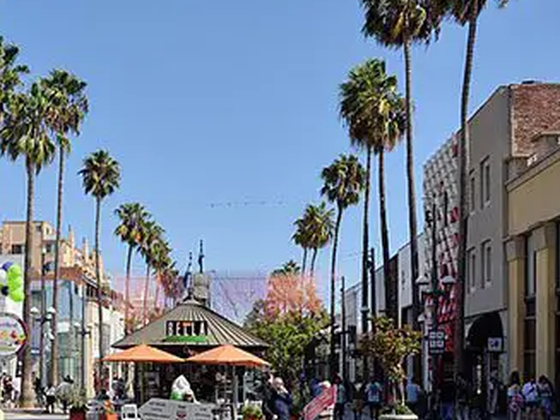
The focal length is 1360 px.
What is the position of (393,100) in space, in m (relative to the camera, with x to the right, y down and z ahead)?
(4.75, -4.65, 58.37)

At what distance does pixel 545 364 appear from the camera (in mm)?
44598

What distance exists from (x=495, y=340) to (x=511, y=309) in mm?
1290

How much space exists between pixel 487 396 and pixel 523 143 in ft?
35.5

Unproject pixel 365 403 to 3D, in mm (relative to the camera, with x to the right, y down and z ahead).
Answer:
(3325, 7594, 54269)

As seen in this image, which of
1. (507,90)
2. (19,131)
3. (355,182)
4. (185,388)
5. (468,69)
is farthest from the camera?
(355,182)

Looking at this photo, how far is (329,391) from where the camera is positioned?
94.6ft

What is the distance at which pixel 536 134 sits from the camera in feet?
159

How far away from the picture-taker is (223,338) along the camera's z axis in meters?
39.0

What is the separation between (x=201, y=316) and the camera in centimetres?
3930

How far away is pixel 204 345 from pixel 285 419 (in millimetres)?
11266

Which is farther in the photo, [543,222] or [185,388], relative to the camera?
[543,222]

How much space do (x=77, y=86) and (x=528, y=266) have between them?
83.6ft

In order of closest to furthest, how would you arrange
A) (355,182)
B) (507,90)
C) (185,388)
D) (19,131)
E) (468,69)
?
(185,388), (468,69), (507,90), (19,131), (355,182)

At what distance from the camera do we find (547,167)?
1728 inches

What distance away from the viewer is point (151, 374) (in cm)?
4225

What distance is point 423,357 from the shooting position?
61.5 m

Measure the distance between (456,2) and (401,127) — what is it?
16.8 m

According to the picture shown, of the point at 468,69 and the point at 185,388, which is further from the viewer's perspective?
the point at 468,69

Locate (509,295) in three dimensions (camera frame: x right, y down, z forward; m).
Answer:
(8.13, 3.05, 49.78)

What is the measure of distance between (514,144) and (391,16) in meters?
6.51

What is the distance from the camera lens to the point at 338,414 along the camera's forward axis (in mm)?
48051

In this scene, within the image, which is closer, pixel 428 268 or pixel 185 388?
pixel 185 388
